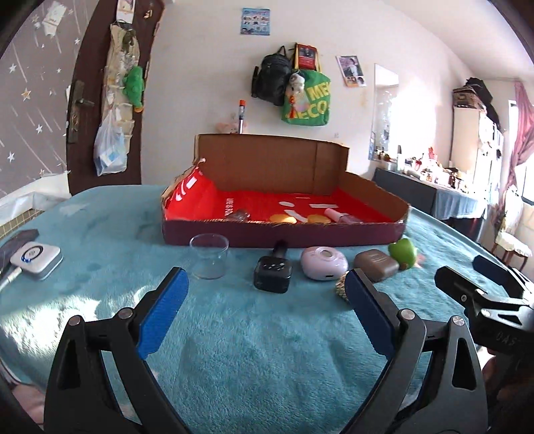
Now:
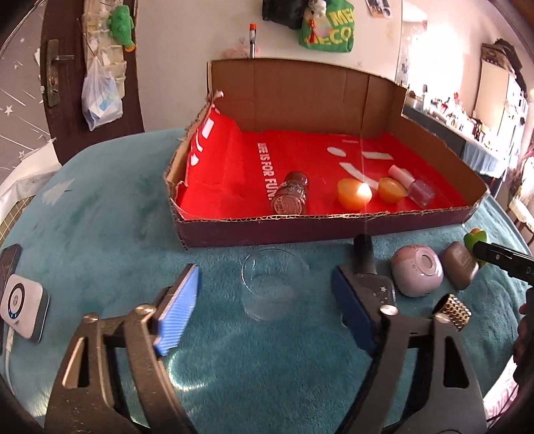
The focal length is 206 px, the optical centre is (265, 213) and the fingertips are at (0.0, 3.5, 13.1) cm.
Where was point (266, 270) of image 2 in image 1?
[212, 256]
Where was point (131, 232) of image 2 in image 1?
[131, 235]
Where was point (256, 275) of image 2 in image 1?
[205, 258]
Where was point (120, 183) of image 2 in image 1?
[125, 212]
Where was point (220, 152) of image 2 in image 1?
[198, 198]
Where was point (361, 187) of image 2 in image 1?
[290, 217]
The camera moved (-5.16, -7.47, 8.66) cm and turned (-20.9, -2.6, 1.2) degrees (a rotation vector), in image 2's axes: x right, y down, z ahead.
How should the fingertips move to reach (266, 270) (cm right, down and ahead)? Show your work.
In image 1: (212, 256)
Lens distortion: small
Without the rotation = (212, 256) rotated by (20.9, 2.6, -1.2) degrees = (223, 181)
Shift in y = 181 − 270 = -89 px
Pixels from centre = 181 − 213 = -32 px
Depth = (focal length × move down − pixels from centre × move ahead) ÷ shift = (206 × (-7.47) − (-32) × 8.66) ÷ (-89) = (-1538.82 − (-277.12)) ÷ (-89) = -1261.7 ÷ (-89) = 14.2 cm
Right of the camera = (x − centre x) × depth ÷ focal length = (266 − 265) × 14.2 ÷ 206 = 0.1 cm
Down from the camera = (y − centre y) × depth ÷ focal length = (270 − 213) × 14.2 ÷ 206 = 3.9 cm
From the fingertips = (right, down, depth) − fingertips = (0.1, 3.9, 14.2) − (0.0, 3.5, 13.1) = (0.1, 0.4, 1.1) cm
Is that point where the fingertips would close? maybe
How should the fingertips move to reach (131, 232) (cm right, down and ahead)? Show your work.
In image 1: (131, 235)
Lens distortion: noticeable, but triangulation still works here
Without the rotation = (131, 235) rotated by (20.9, 2.6, -1.2) degrees = (140, 162)
Shift in y = 162 − 232 = -70 px
Pixels from centre = 162 − 213 = -51 px
Depth = (focal length × move down − pixels from centre × move ahead) ÷ shift = (206 × (-7.47) − (-51) × 8.66) ÷ (-70) = (-1538.82 − (-441.66)) ÷ (-70) = -1097.16 ÷ (-70) = 15.7 cm
Right of the camera ≈ -12.0 cm
Down from the camera ≈ 1.7 cm
From the fingertips = (right, down, depth) − fingertips = (-12.0, 1.7, 15.7) − (0.0, 3.5, 13.1) = (-12.0, -1.8, 2.6) cm
Is that point where the fingertips would close? no
